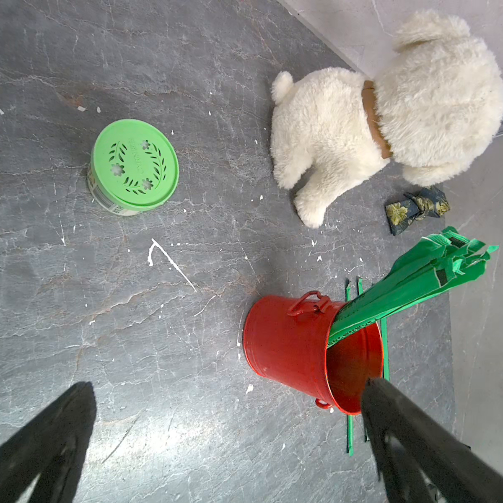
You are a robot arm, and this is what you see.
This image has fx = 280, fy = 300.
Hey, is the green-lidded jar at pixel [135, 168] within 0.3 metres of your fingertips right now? Yes.
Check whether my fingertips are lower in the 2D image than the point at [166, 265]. Yes.
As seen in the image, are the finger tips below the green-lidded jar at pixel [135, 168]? Yes.
